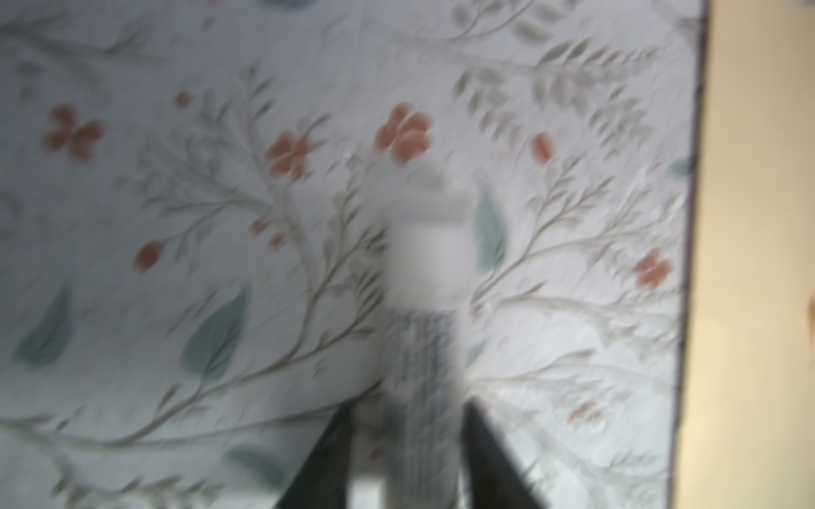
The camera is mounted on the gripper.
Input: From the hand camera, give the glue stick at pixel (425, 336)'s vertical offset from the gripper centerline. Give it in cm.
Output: Up 3.6cm.
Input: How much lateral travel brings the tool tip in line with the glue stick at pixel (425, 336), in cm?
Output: Right 0.5cm.
